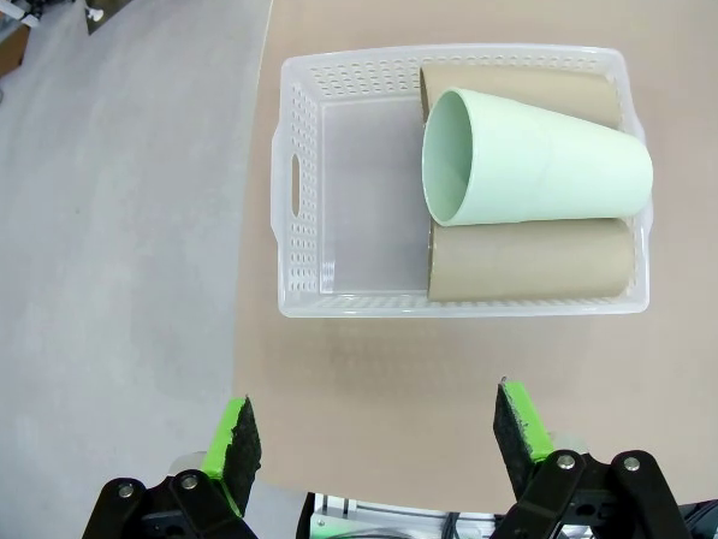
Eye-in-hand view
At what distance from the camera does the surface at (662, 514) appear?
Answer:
7.2cm
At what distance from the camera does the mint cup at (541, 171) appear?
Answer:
23.2cm
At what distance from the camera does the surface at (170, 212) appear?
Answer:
137.0cm
